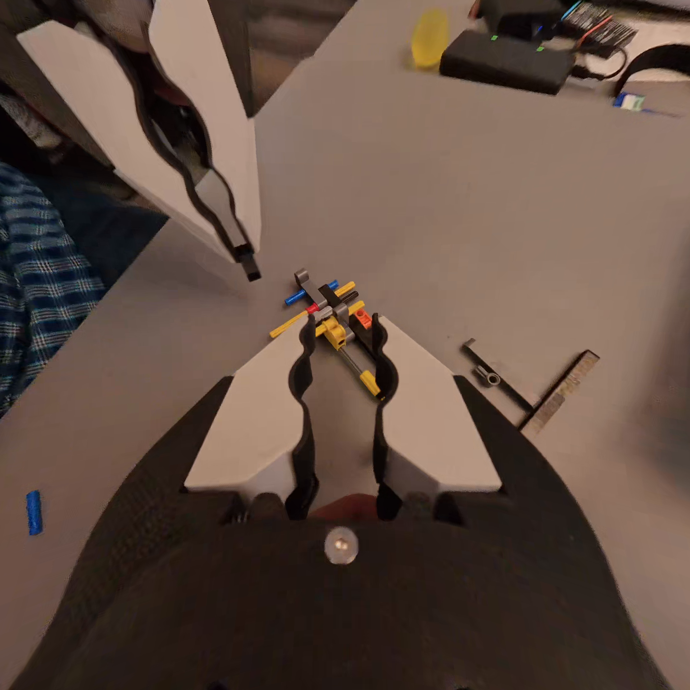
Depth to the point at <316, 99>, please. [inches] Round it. 12
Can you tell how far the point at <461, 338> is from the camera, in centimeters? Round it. 20
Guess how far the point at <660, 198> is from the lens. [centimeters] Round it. 23
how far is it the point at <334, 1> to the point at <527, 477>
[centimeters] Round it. 276
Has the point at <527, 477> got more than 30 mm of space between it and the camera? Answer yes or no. yes
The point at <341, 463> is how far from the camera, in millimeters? 175
